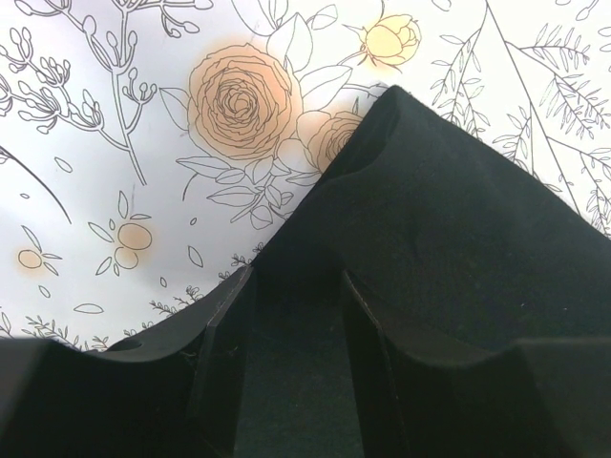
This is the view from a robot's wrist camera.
[request] What's the range from the camera to the spot at column 246, row 293?
[reply] 128 millimeters
[request] Compute the depth of the spot at column 47, row 123 in camera coordinates.
[reply] 129 millimeters
[request] How far is the spot at column 377, row 68 located from the spot at column 246, row 293?
[reply] 90 millimeters
[request] What's the distance to the spot at column 306, row 429 from the camera position?
[reply] 178 millimeters
[request] Looking at this photo, what's the depth of the spot at column 584, row 310?
[reply] 167 millimeters
[request] The spot at column 148, row 284 and the spot at column 377, row 68: which of them is farther from the lens?
[reply] the spot at column 148, row 284
[request] Based on this photo, what's the distance between the spot at column 584, row 310 and the spot at column 306, row 429?
[reply] 139 millimeters
[request] How far away does the spot at column 213, row 390 sit from the point where this was shot?
[reply] 83 millimeters
